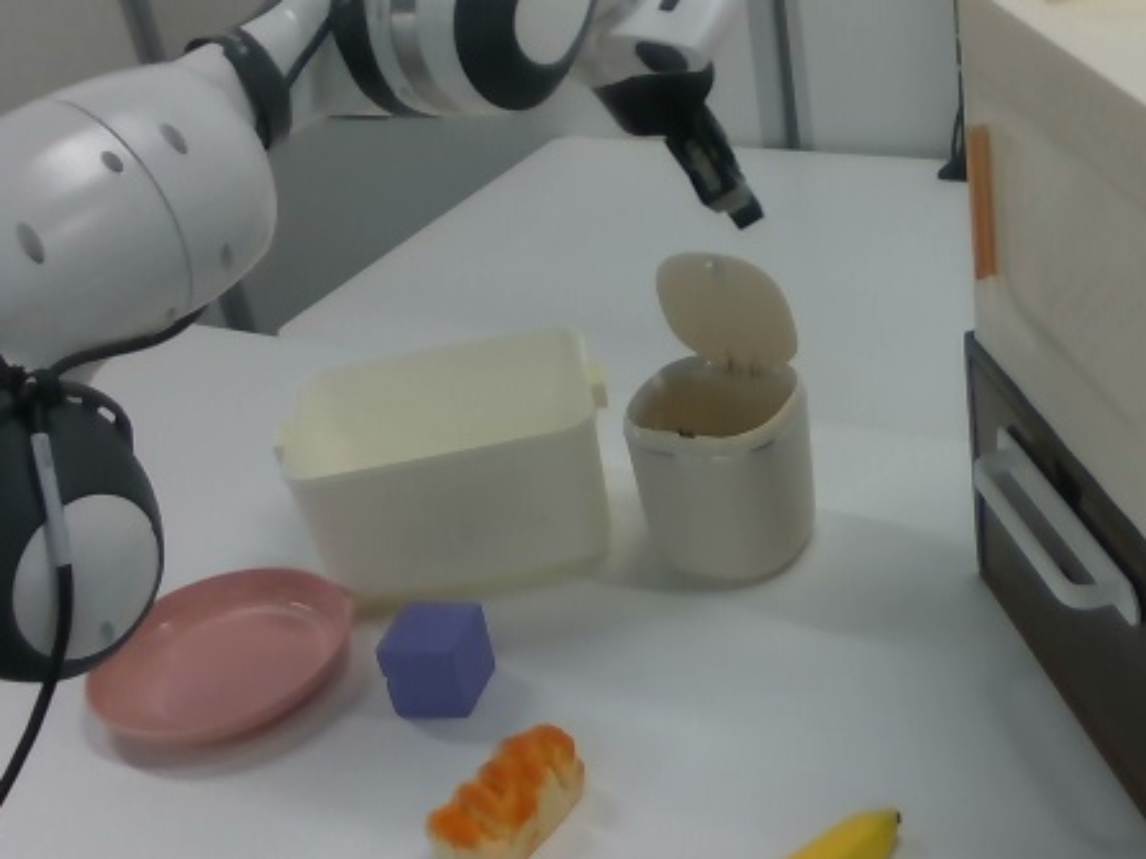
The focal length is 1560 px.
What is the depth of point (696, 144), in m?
1.009
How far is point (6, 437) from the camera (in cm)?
60.0
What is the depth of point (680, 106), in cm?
98.6
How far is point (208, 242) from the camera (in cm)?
68.2
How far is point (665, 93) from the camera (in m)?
0.975
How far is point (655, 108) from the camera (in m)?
0.982
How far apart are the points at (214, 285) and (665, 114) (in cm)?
37.0
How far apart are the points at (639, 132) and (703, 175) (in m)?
0.050
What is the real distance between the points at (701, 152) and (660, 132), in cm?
3.1
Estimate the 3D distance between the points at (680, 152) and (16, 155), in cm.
45.9
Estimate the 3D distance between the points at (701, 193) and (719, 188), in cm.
1.2
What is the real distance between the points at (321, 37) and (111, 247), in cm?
27.3
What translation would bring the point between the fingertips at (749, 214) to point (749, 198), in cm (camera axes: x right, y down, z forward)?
0.0, -0.7, -2.0
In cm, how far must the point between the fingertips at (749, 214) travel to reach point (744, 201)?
2.9
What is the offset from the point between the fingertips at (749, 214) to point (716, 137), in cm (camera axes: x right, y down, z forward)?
-2.2, -3.7, -8.1
